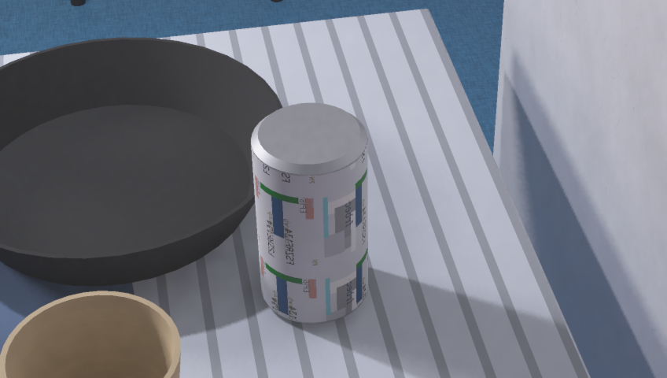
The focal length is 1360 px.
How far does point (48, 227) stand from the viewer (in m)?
0.89

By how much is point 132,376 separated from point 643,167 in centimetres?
34.5

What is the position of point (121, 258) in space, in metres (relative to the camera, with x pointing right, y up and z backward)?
(-0.126, -0.041, -0.810)

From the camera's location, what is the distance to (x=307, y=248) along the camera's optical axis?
0.78 metres

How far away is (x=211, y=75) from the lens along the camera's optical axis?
973 millimetres

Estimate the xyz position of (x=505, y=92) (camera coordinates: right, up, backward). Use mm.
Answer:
(146, 82, -1153)

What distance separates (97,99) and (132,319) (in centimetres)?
33.4

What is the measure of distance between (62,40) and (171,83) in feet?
5.16

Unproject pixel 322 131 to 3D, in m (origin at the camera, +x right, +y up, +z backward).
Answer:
(-0.006, 0.033, -0.768)

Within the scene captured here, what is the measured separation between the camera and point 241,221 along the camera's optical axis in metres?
0.88

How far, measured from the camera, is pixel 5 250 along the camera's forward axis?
2.671 feet

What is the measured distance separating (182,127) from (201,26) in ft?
5.20

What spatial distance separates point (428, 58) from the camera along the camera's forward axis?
41.03 inches

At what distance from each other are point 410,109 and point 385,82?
0.127ft

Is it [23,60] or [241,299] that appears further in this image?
[23,60]

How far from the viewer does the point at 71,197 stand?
0.91 meters

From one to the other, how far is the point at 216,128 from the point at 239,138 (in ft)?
0.08

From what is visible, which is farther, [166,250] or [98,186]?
[98,186]

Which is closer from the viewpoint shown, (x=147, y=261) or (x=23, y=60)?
(x=147, y=261)

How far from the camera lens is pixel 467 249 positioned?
0.87m

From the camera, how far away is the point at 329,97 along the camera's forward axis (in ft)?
3.30
